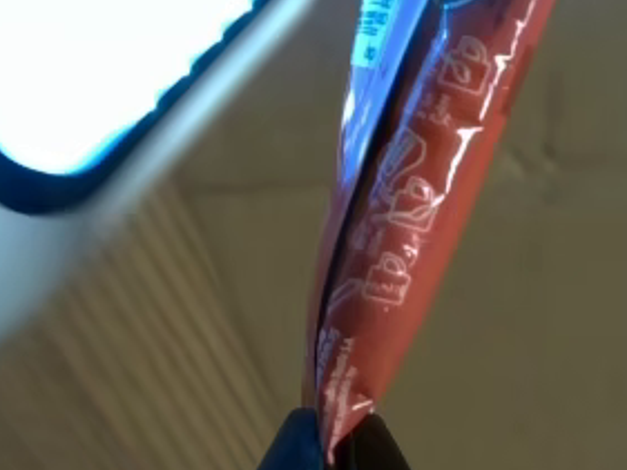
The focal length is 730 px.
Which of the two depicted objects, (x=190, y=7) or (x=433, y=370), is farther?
(x=433, y=370)

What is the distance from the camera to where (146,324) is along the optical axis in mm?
221

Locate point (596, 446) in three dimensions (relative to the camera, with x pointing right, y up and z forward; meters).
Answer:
(0.108, -0.080, 0.275)

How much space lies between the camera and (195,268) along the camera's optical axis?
0.244m

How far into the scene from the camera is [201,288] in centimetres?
24.7

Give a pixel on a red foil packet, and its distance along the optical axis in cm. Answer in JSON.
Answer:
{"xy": [442, 121], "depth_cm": 7.8}

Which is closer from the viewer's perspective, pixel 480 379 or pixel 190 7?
pixel 190 7

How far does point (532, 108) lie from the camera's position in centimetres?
20.5

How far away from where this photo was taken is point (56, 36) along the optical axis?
0.321 ft

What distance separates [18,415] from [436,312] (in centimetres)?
14.3

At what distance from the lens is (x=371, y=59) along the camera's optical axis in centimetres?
8.2

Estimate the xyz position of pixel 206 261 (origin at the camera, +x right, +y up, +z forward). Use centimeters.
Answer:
(-3.6, -0.9, 24.9)

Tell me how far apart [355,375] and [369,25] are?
4.0cm

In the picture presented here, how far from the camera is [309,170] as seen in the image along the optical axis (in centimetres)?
24.3

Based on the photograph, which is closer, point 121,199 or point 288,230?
point 121,199

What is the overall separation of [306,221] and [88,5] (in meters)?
0.160

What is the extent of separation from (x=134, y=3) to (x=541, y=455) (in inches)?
9.73

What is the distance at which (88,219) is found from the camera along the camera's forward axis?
110 mm
